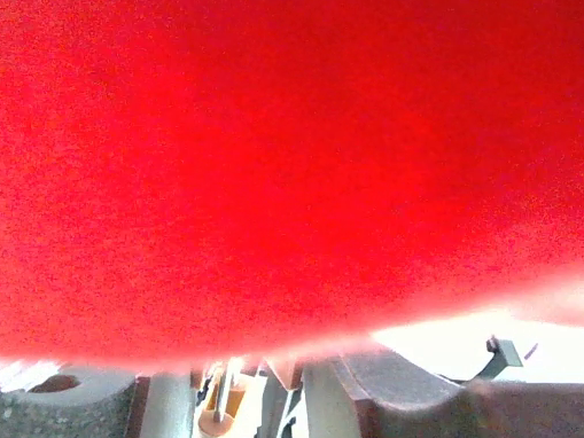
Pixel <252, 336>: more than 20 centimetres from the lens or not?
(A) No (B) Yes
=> (A)
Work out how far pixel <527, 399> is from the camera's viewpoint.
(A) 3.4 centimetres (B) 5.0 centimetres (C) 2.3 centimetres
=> (A)
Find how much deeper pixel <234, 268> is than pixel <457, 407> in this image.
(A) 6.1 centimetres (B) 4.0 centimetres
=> (B)
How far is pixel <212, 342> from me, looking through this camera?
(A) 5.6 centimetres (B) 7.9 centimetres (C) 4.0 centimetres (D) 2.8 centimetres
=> (B)
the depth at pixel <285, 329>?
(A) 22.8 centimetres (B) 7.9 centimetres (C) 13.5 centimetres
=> (B)
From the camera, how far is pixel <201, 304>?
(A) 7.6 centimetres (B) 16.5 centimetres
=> (A)
